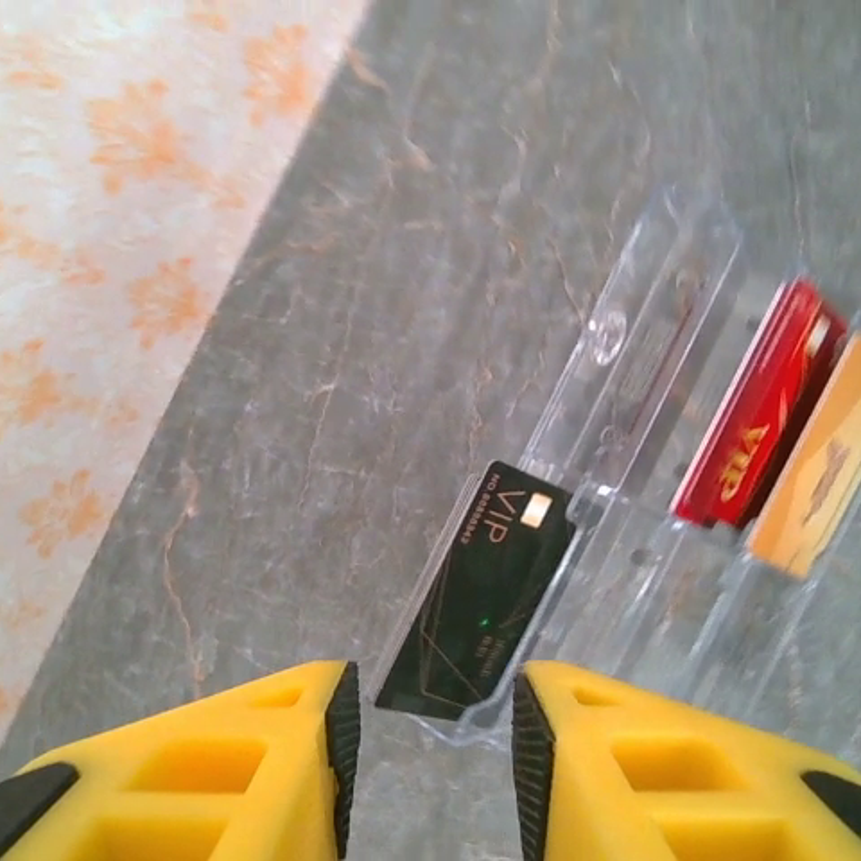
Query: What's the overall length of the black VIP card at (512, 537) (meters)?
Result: 0.090 meters
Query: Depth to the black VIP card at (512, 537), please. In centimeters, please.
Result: 23.8 centimeters
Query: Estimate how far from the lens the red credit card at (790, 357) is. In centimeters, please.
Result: 24.4 centimeters
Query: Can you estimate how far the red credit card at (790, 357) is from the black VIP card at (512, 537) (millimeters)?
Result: 116 millimeters
